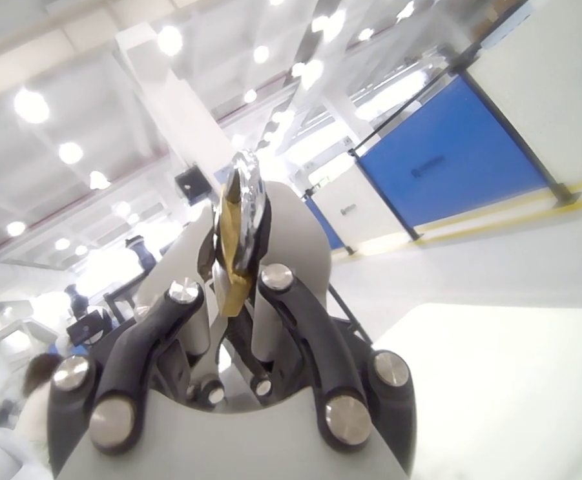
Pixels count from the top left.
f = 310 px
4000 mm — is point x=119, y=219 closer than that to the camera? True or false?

False

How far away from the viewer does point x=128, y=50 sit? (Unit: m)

2.391 m.

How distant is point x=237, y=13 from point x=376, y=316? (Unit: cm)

That's roughly 364.0 cm.

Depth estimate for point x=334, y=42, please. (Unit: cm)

Estimated at 486.6 cm.

